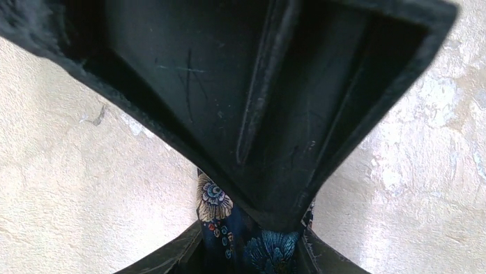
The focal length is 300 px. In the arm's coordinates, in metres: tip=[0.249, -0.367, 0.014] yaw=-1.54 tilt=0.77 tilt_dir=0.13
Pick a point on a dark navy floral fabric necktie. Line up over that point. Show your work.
Dark navy floral fabric necktie: at (249, 265)
Spot straight below the gripper: (253, 218)
Gap right in the picture ~ 0.005 m
Gap up in the picture ~ -0.007 m
Picture right, in the arm's axes = (cos(yaw), sin(yaw)) = (cos(-1.54), sin(-1.54)) = (0.031, -1.000)
Picture up, in the arm's axes = (-sin(yaw), cos(yaw)) = (1.000, 0.031)
Move = gap right * picture right + gap up * picture up = 0.005 * (0.031, -1.000) + (-0.007) * (1.000, 0.031) = (-0.007, -0.005) m
Goal = tip + move = (0.249, -0.367) + (-0.007, -0.005) = (0.242, -0.372) m
Distance to move = sqrt((-0.007)**2 + (-0.005)**2) = 0.009 m
Already lined up (within 0.02 m)? 0.009 < 0.02, so yes
